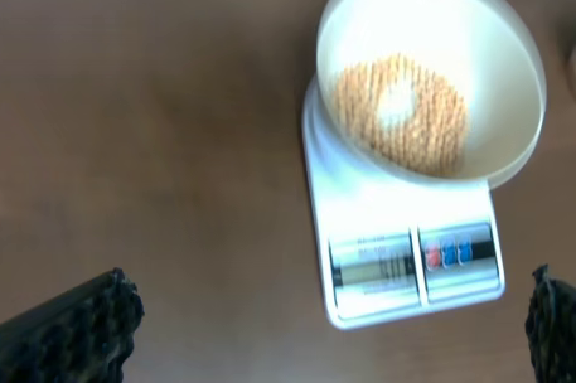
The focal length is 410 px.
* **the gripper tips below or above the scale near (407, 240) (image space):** Below
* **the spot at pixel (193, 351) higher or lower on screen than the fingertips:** Lower
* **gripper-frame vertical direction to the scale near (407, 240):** Down
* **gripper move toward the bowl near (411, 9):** Right by 5.9 cm, up by 3.5 cm, forward by 26.9 cm
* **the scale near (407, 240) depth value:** 32.3 cm
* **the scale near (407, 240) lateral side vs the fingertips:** Right
